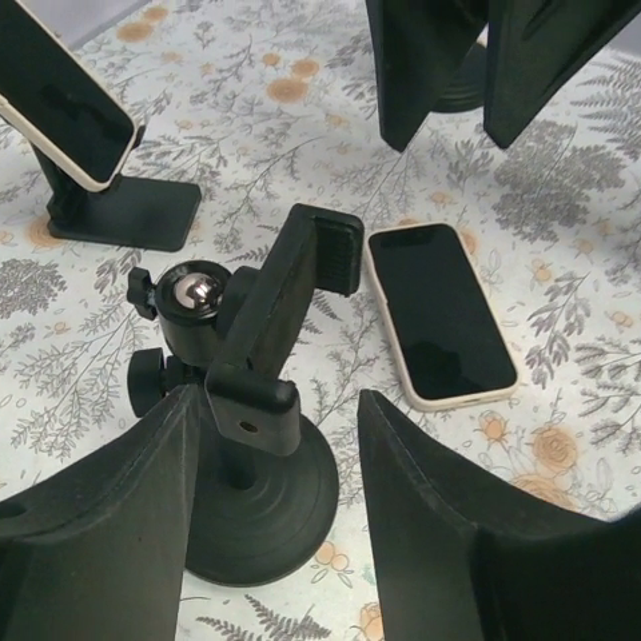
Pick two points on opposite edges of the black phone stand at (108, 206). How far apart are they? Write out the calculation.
True size ≈ 11.2 cm
Edges: (54, 193), (190, 226)
Size in pixels = √((190 - 54)² + (226 - 193)²) = 140 px
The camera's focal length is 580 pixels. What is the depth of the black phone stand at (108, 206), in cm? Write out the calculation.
Depth = focal length × true size / size in pixels = 580 × 11.2 / 140 = 46.4 cm
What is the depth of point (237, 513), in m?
0.320
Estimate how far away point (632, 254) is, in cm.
44.0
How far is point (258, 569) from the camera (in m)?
0.309
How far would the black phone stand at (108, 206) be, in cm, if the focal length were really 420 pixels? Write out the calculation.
Depth = focal length × true size / size in pixels = 420 × 11.2 / 140 = 33.6 cm
